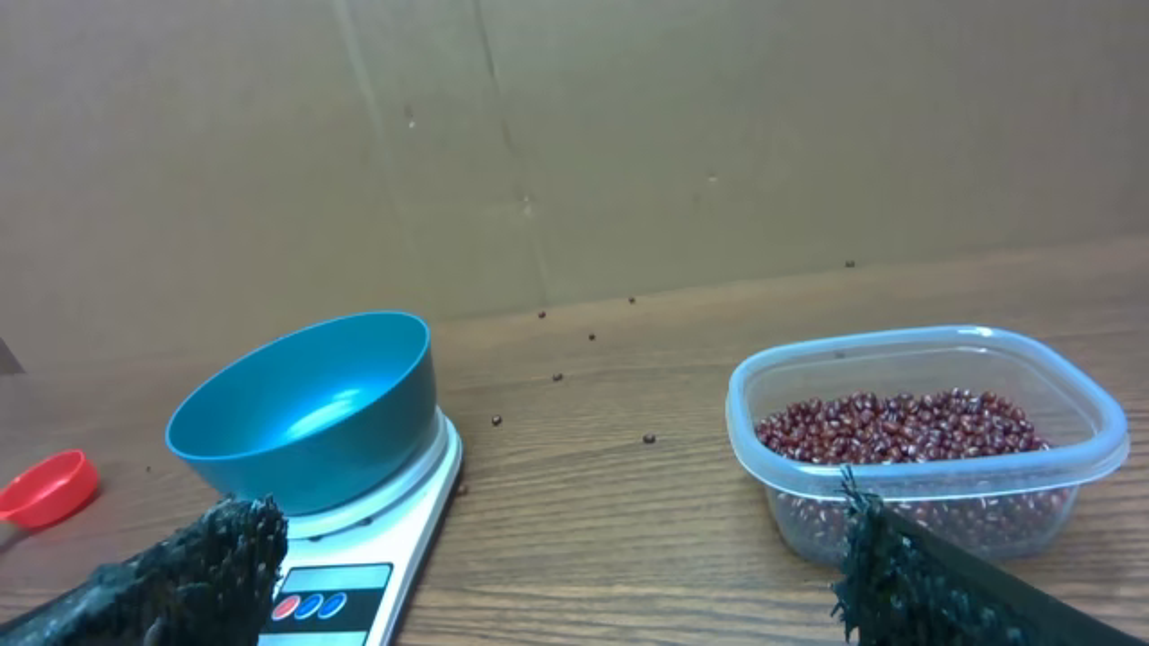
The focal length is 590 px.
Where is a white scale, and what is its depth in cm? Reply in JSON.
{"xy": [356, 544], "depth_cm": 34.2}
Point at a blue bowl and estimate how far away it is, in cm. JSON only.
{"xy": [313, 454], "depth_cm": 31.2}
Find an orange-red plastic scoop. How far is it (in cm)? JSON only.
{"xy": [49, 490], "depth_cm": 47.1}
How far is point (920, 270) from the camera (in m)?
0.55
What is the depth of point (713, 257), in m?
0.60
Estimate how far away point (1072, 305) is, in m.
0.44
